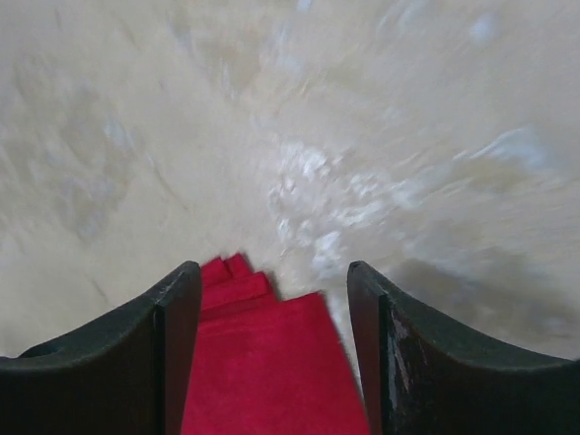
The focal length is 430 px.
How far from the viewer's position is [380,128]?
175 mm

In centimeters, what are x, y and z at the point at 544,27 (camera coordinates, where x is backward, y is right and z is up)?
(-14.9, 8.8, 6.5)

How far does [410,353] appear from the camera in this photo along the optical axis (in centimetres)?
8.1

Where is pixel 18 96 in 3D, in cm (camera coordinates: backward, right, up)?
(-28.6, -18.6, 8.3)

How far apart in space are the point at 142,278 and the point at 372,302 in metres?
0.157

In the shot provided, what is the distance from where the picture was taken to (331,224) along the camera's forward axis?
184 mm

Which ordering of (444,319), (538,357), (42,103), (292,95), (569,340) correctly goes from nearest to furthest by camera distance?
1. (538,357)
2. (444,319)
3. (569,340)
4. (292,95)
5. (42,103)

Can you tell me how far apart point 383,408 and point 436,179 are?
93mm

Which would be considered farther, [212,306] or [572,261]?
[212,306]

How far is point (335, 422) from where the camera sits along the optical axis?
0.594 ft

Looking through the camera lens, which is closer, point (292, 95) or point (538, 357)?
point (538, 357)

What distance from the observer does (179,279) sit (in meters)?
0.119

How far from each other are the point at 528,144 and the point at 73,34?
10.18 inches

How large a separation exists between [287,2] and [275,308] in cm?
13.8

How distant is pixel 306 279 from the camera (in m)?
0.188

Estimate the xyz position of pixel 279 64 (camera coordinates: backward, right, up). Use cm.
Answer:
(-19.6, -0.5, 7.0)

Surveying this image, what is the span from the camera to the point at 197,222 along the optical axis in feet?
0.709

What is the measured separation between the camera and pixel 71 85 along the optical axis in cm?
26.1

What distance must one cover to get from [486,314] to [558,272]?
0.027 metres

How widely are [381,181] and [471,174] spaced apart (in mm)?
34

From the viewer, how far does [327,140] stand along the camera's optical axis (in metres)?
0.185

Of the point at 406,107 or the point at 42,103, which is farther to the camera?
the point at 42,103

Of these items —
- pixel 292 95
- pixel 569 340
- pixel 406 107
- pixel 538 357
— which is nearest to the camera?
pixel 538 357
